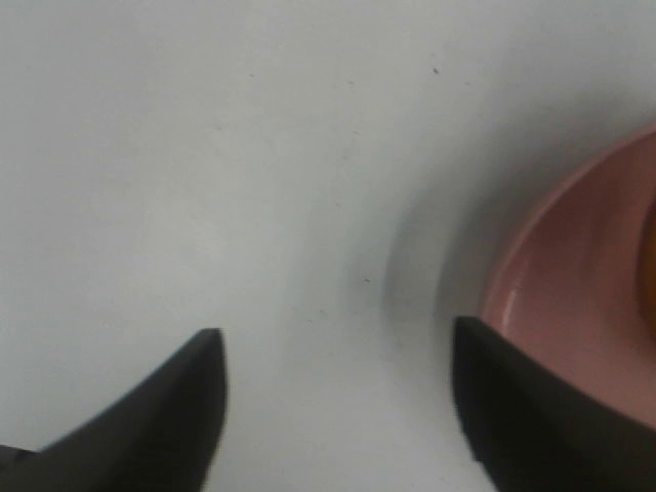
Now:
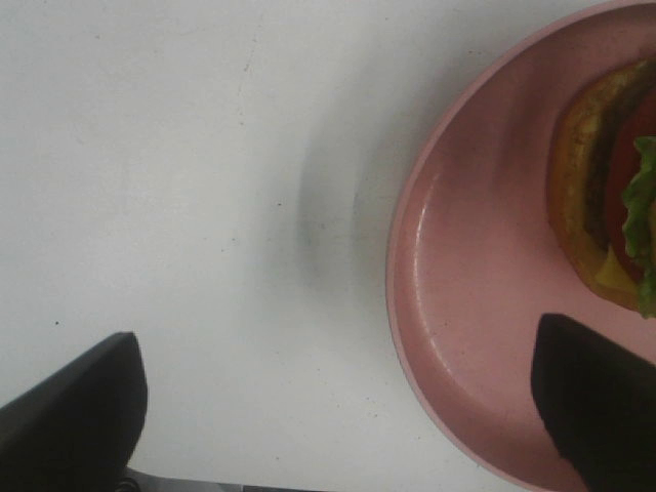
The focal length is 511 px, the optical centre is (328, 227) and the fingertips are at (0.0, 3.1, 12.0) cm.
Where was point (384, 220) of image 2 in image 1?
[470, 301]
